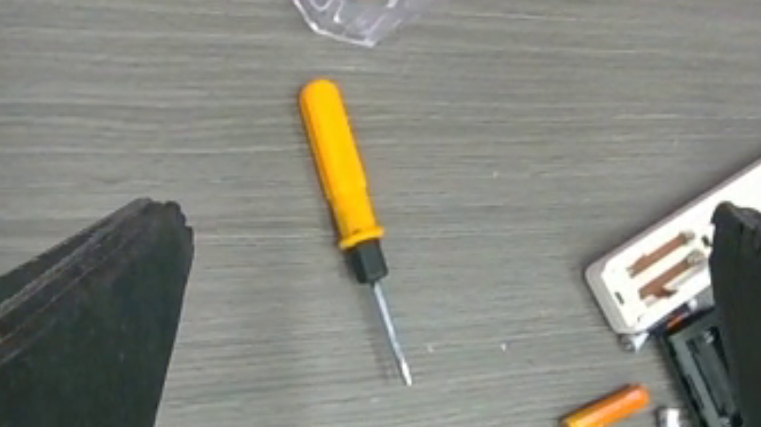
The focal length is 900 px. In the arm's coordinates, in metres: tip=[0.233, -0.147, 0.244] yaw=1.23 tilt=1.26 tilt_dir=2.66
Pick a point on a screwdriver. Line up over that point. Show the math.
Screwdriver: pixel (325, 122)
Where the gripper would land: (221, 358)
Offset right in the image ~ 0.032 m
Offset up in the image ~ 0.095 m
Image right, in the arm's axes = (cos(yaw), sin(yaw)) = (cos(1.23), sin(1.23)) = (0.334, 0.942)
Image up, in the arm's axes = (-sin(yaw), cos(yaw)) = (-0.942, 0.334)
Move = offset right * image right + offset up * image up = 0.032 * (0.334, 0.942) + 0.095 * (-0.942, 0.334) = (-0.079, 0.062) m
Target = tip + move = (0.233, -0.147) + (-0.079, 0.062) = (0.154, -0.085) m
Length of the move = sqrt((-0.079)**2 + 0.062**2) = 0.100 m
Already lined up (within 0.02 m)? 0.100 >= 0.02, so no
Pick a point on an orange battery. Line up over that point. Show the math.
Orange battery: pixel (631, 400)
Where the gripper would land: (221, 358)
Offset right in the image ~ 0.179 m
Offset up in the image ~ -0.014 m
Image right, in the arm's axes = (cos(yaw), sin(yaw)) = (cos(1.23), sin(1.23)) = (0.334, 0.942)
Image up, in the arm's axes = (-sin(yaw), cos(yaw)) = (-0.942, 0.334)
Move = offset right * image right + offset up * image up = 0.179 * (0.334, 0.942) + (-0.014) * (-0.942, 0.334) = (0.073, 0.164) m
Target = tip + move = (0.233, -0.147) + (0.073, 0.164) = (0.306, 0.017) m
Length of the move = sqrt(0.073**2 + 0.164**2) = 0.180 m
Already lined up (within 0.02 m)? 0.180 >= 0.02, so no
